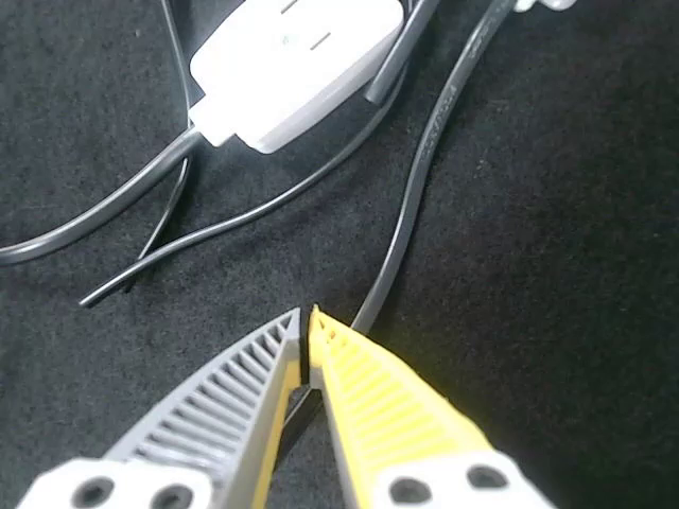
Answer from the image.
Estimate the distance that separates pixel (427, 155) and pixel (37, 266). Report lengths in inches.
~4.7in
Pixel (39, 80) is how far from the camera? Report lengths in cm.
~15.0cm
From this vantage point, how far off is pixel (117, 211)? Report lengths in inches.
~5.5in
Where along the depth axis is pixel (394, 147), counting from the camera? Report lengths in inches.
~5.1in
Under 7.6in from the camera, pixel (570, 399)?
yes
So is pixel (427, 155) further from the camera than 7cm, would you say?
yes
